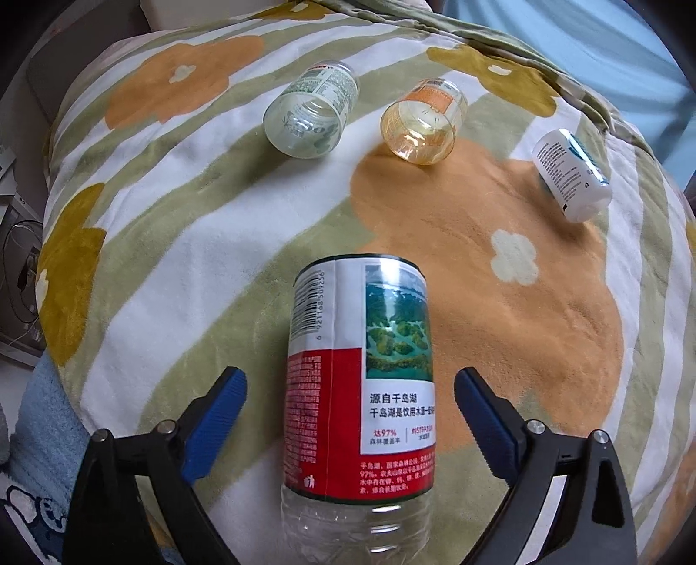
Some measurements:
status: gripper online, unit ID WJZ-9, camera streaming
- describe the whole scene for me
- A two-jaw gripper with blue pads is reaching over a soft patterned blanket, with a labelled plastic bottle between its jaws. Further back are two see-through containers, one clear and one amber-tinted, plus a small white one lying on its side. There's light blue fabric at the top right and some denim at the lower left.
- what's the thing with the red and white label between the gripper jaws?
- a clear plastic water bottle
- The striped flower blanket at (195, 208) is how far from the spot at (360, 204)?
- They're about 12.8cm apart.
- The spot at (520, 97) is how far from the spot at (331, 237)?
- 37.9cm
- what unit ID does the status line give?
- The unit ID is WJZ-9.
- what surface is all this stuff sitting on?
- It's on a soft blanket with green and white stripes and big orange and yellow flowers.
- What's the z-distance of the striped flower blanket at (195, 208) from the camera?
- Estimated at 17.6cm.
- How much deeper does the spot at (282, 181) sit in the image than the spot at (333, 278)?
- 8.6cm behind.
